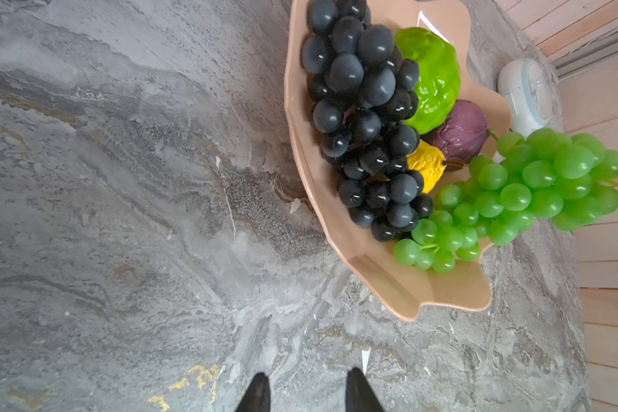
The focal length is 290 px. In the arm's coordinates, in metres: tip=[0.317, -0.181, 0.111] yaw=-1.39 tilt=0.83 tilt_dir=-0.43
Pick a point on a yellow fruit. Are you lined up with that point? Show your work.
Yellow fruit: pixel (425, 161)
Where the gripper would land if lowered vertically: (217, 338)
Gap right in the picture ≈ 0.137 m
Gap up in the picture ≈ 0.116 m
Picture right, in the arm's axes = (cos(yaw), sin(yaw)) = (cos(-1.39), sin(-1.39)) = (0.180, -0.984)
Picture up, in the arm's axes = (-sin(yaw), cos(yaw)) = (0.984, 0.180)
Move = gap right * picture right + gap up * picture up = 0.137 * (0.180, -0.984) + 0.116 * (0.984, 0.180) = (0.139, -0.114) m
Target = tip + move = (0.317, -0.181) + (0.139, -0.114) = (0.456, -0.295) m
Length of the move = sqrt(0.139^2 + (-0.114)^2) = 0.180 m
Lined up (within 0.02 m)? 0.180 >= 0.02, so no
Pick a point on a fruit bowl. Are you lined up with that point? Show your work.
Fruit bowl: pixel (468, 286)
Where the gripper would land if lowered vertically: (217, 338)
Gap right in the picture ≈ 0.178 m
Gap up in the picture ≈ 0.027 m
Picture right, in the arm's axes = (cos(yaw), sin(yaw)) = (cos(-1.39), sin(-1.39)) = (0.180, -0.984)
Picture up, in the arm's axes = (-sin(yaw), cos(yaw)) = (0.984, 0.180)
Move = gap right * picture right + gap up * picture up = 0.178 * (0.180, -0.984) + 0.027 * (0.984, 0.180) = (0.059, -0.170) m
Target = tip + move = (0.317, -0.181) + (0.059, -0.170) = (0.376, -0.351) m
Length of the move = sqrt(0.059^2 + (-0.170)^2) = 0.180 m
Lined up (within 0.02 m)? 0.180 >= 0.02, so no
